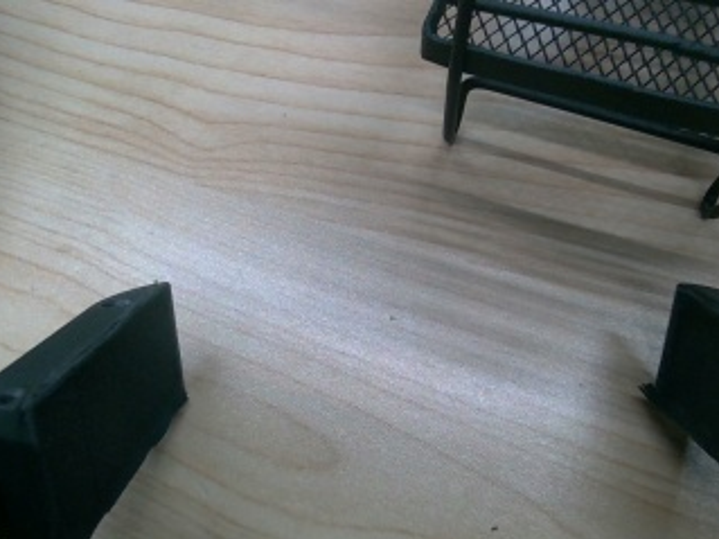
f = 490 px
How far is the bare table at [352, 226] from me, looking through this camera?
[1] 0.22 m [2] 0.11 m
2

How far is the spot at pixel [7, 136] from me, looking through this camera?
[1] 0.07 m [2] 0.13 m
2

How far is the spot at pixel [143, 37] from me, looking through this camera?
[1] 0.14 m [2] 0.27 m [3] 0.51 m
1

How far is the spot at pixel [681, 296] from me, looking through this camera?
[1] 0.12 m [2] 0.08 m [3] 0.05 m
2

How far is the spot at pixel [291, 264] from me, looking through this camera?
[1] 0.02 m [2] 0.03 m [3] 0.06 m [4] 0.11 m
4

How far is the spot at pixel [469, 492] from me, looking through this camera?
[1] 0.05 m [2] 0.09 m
2

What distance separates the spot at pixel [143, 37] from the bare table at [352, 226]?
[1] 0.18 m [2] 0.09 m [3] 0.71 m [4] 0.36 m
2

